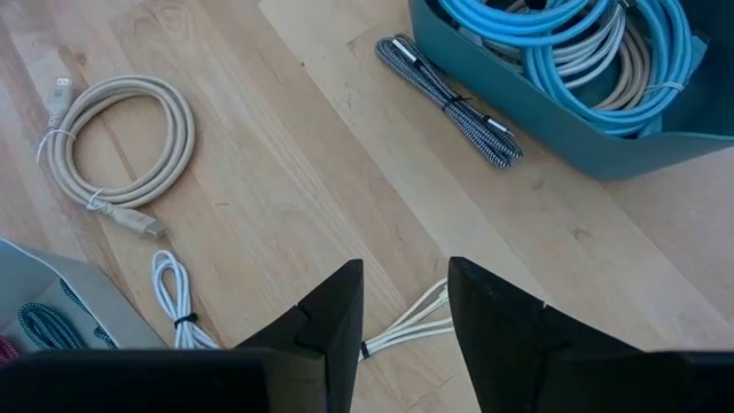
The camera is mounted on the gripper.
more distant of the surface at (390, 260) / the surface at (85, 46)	The surface at (85, 46).
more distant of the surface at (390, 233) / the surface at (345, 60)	The surface at (345, 60).
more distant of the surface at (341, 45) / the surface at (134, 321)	The surface at (341, 45).
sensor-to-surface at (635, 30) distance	31.0 centimeters.
